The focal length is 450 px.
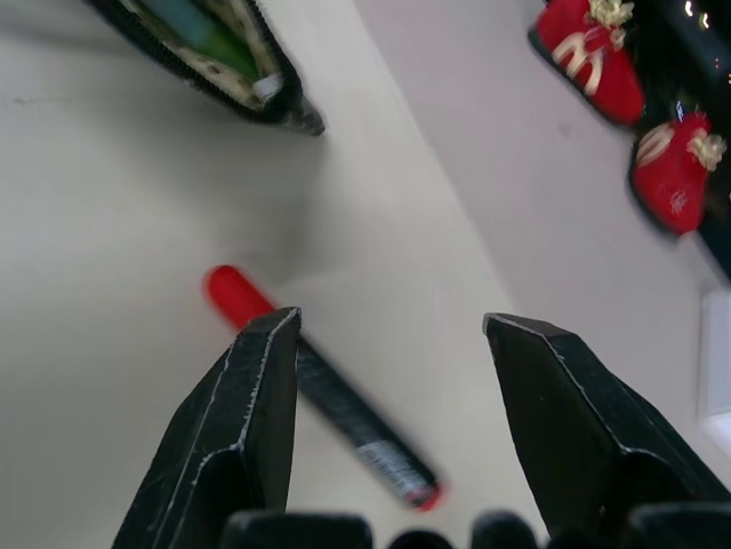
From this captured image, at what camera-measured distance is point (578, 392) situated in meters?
0.066

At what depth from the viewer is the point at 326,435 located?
0.193m

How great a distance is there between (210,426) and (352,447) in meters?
0.145

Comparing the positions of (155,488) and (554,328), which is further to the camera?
(554,328)

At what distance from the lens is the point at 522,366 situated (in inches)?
3.38

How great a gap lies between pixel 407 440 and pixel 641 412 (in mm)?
156

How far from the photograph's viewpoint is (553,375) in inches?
2.85

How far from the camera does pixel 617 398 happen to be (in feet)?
0.214

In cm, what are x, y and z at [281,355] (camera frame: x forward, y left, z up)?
(8.1, 1.4, -1.4)

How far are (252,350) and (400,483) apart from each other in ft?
0.481

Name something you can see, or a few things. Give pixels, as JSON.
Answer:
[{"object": "highlighter", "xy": [211, 32]}]

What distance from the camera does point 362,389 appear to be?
20.8cm

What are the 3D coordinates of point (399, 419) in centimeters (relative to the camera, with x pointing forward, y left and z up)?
(21.0, -1.8, -6.7)

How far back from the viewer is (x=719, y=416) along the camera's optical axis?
0.350 m

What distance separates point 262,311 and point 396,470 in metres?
0.090

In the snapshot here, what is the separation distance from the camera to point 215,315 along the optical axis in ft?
0.611

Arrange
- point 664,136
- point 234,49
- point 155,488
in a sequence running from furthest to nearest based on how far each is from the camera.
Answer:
1. point 664,136
2. point 234,49
3. point 155,488

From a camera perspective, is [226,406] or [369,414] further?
[369,414]
